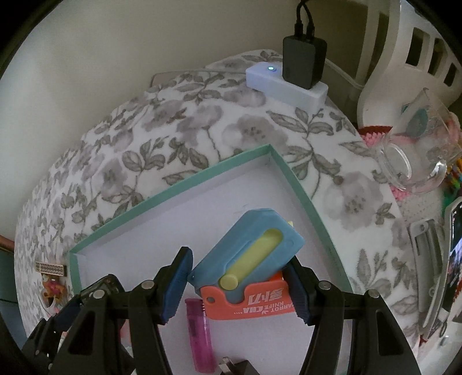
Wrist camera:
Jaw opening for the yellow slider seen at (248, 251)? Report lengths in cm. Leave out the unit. 1.1
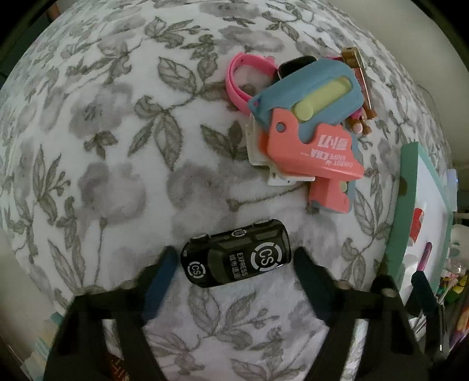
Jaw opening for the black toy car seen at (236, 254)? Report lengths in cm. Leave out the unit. 3.2
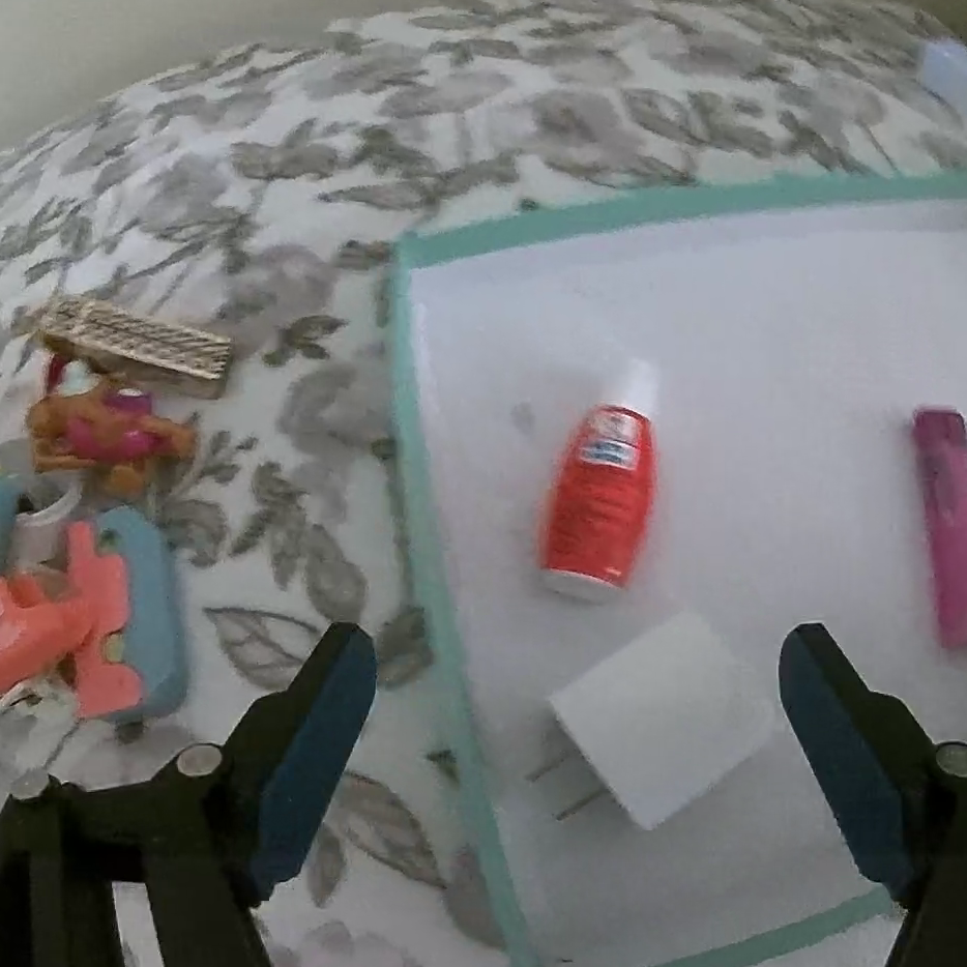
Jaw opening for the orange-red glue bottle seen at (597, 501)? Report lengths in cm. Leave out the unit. 2.8
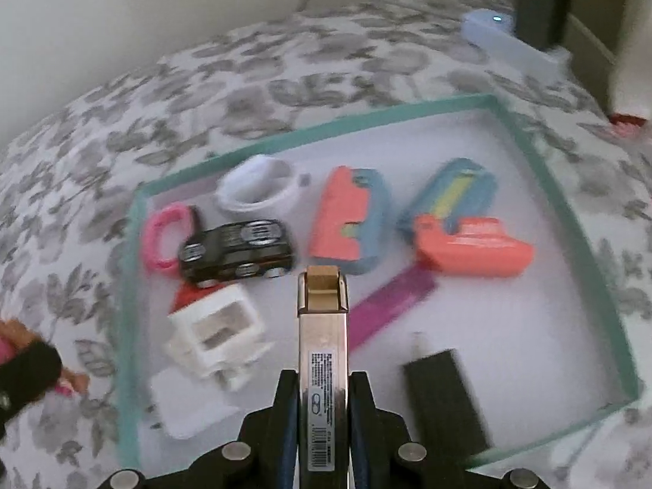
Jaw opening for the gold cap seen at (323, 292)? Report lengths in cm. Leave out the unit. 1.5
